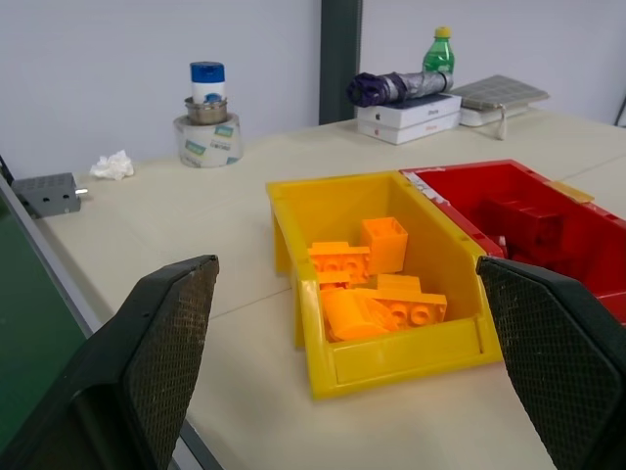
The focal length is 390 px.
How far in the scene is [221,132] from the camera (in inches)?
21.98

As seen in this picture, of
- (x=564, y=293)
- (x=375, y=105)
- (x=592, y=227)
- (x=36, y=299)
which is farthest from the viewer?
(x=375, y=105)

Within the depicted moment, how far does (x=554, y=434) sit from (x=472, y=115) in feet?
2.478

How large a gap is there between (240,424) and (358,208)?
0.667 ft

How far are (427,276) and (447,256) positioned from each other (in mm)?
33

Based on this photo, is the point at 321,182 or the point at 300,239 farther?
the point at 321,182

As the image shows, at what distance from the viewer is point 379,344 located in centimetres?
21.5

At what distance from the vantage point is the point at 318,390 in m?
0.204

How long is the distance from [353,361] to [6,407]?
15.4cm

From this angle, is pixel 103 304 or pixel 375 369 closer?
pixel 375 369

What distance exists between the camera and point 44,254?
24.6 centimetres

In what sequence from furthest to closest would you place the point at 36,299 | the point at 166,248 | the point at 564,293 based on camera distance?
the point at 166,248
the point at 36,299
the point at 564,293

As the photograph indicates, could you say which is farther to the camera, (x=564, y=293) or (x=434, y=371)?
(x=434, y=371)

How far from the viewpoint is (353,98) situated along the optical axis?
643 mm

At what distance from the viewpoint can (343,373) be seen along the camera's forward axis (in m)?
0.209

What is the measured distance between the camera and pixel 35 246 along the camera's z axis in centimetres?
25.2

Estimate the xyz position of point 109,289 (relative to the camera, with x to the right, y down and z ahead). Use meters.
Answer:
(-0.175, 0.046, 0.328)

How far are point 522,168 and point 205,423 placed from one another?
338 mm

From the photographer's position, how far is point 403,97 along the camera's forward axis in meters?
0.669

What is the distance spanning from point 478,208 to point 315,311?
0.721ft

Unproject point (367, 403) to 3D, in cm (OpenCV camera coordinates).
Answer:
(3.1, 10.0, 22.9)

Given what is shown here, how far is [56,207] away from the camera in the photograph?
1.437 feet

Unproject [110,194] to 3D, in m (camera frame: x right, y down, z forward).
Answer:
(-0.262, -0.052, 0.494)
